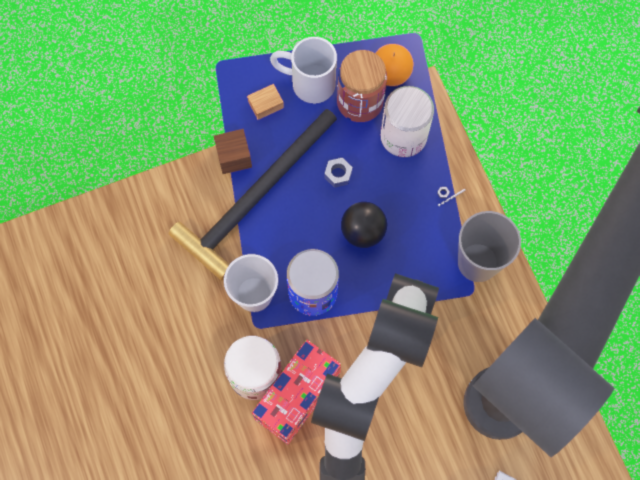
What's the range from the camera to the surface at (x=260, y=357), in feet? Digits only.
4.7
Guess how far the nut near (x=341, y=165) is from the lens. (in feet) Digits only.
5.3
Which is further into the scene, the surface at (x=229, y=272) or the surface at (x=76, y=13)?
surface at (x=76, y=13)
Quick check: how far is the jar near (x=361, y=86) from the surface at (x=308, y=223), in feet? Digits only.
0.7
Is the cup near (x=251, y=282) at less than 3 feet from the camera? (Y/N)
N.
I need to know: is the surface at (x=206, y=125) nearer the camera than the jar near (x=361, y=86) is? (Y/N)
N.
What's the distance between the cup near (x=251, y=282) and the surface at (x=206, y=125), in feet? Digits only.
2.8
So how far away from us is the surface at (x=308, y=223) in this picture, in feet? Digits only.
5.3
